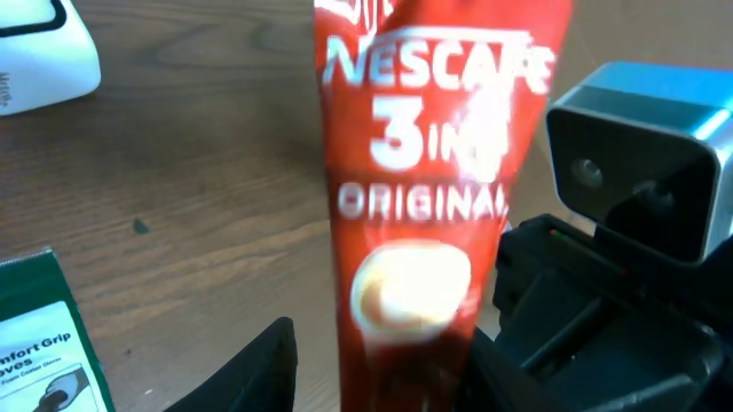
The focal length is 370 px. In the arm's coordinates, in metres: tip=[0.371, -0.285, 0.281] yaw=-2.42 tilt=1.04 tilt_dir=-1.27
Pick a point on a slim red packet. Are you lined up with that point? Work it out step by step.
Slim red packet: pixel (436, 66)
Spot straight below the gripper: (172, 368)
Offset right in the image ≈ -0.029 m (as if seen from straight overhead; perspective puts the point's pixel right of the landing spot)
Offset up in the image ≈ 0.026 m
Image right, in the arm's axes = (cos(yaw), sin(yaw)) = (cos(-2.42), sin(-2.42)) = (-0.751, -0.661)
Image up, in the arm's axes = (-sin(yaw), cos(yaw)) = (0.661, -0.751)
Move = offset right × image right + offset up × image up = -0.029 × (-0.751, -0.661) + 0.026 × (0.661, -0.751) = (0.039, 0.000) m
New position = tip + move = (0.371, -0.285) + (0.039, 0.000) = (0.410, -0.285) m
Length of the move = √(0.039² + 0.000²) = 0.039 m
Lined up (within 0.02 m)? 0.039 ≥ 0.02, so no
